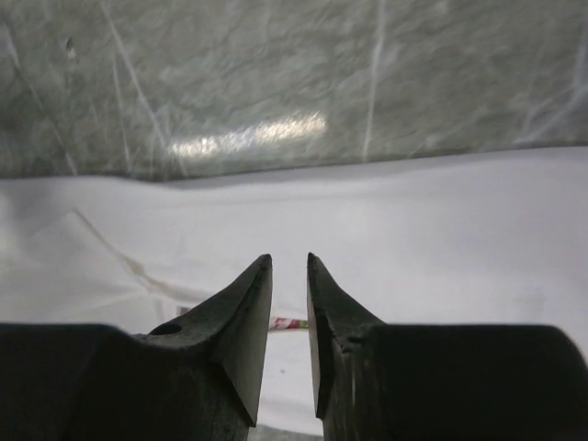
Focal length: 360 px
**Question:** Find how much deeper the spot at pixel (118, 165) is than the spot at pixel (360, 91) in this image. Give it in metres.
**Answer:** 0.065 m.

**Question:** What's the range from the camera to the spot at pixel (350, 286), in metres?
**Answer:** 0.284 m.

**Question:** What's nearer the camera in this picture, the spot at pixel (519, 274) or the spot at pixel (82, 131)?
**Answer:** The spot at pixel (519, 274).

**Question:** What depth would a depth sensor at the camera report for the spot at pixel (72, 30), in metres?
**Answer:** 0.280 m.

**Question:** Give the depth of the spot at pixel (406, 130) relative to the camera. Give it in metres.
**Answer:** 0.241 m.

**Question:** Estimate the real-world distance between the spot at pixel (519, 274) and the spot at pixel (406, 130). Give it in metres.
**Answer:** 0.128 m.

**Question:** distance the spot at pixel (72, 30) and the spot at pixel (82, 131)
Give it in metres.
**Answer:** 0.078 m.

